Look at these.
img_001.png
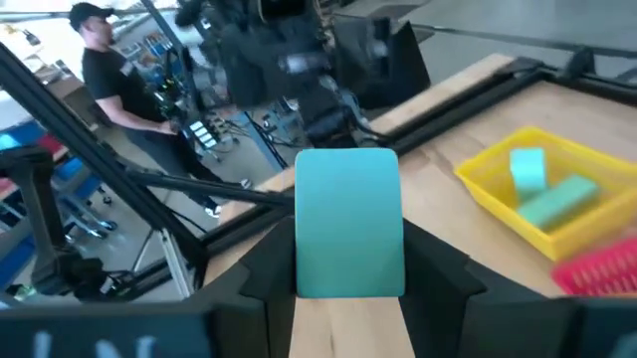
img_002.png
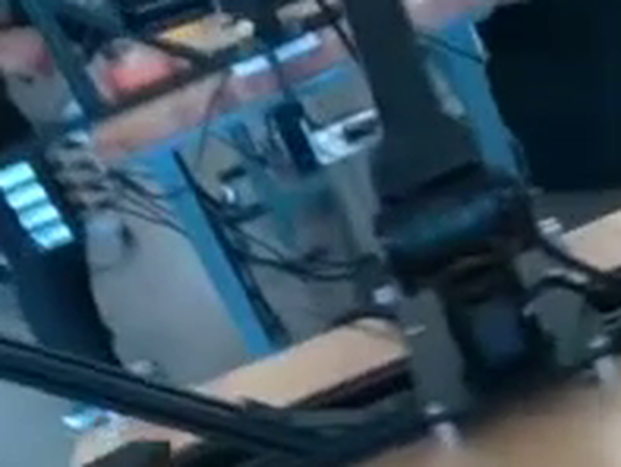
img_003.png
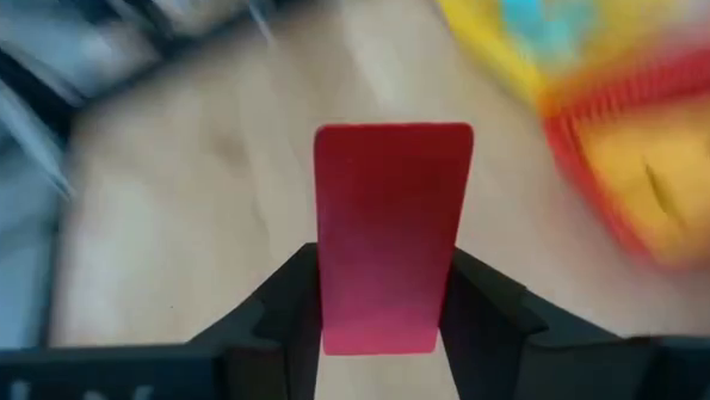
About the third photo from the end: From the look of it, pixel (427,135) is 58.5 centimetres from the camera.
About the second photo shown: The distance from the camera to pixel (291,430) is 64.3 centimetres.
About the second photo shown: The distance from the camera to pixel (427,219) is 60.2 centimetres.
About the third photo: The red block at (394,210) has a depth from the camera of 8.1 centimetres.
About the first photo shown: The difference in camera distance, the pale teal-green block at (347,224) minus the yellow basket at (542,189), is -25.8 centimetres.
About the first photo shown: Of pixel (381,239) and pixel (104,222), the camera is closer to pixel (381,239).
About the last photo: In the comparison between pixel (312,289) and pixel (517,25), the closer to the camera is pixel (312,289).
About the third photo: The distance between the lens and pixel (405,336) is 9.8 centimetres.
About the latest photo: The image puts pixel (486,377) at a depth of 7.3 centimetres.
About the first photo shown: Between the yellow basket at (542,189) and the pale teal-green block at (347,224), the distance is 35.3 centimetres.
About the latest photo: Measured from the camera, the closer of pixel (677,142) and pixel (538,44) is pixel (677,142).
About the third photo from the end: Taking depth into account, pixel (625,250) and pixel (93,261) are 82.9 centimetres apart.
